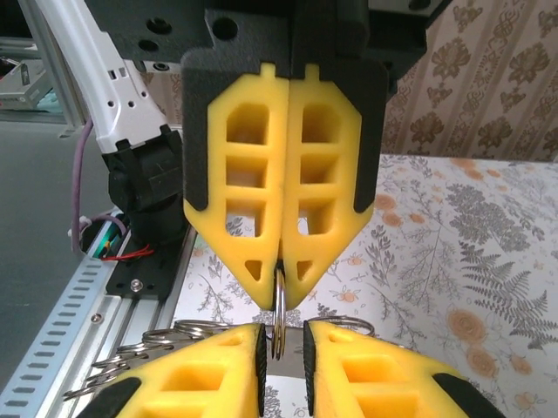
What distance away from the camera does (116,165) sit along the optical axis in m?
0.347

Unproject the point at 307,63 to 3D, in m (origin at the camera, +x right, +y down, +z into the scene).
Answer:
(0.006, -0.036, 0.083)

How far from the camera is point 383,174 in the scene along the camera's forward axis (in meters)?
0.589

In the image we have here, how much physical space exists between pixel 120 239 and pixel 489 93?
69.4 centimetres

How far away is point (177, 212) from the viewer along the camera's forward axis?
41.2 centimetres

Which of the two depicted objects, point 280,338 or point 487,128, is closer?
point 280,338

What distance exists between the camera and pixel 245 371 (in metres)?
0.065

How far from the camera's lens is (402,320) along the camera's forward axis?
1.225 ft

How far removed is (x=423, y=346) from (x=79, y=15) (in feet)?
1.501

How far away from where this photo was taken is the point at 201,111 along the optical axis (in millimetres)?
81

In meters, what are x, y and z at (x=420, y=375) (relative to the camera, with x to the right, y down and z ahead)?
(0.026, 0.031, 0.062)

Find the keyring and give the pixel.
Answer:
(279,326)

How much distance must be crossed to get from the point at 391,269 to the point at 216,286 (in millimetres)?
218

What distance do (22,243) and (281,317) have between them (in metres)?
0.476

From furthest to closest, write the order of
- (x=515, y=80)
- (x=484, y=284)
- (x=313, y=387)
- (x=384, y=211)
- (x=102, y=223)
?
(x=515, y=80) → (x=384, y=211) → (x=102, y=223) → (x=484, y=284) → (x=313, y=387)

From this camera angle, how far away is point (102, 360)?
1.070ft

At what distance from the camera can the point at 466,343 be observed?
35.5 centimetres

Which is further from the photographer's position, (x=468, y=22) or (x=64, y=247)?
(x=468, y=22)
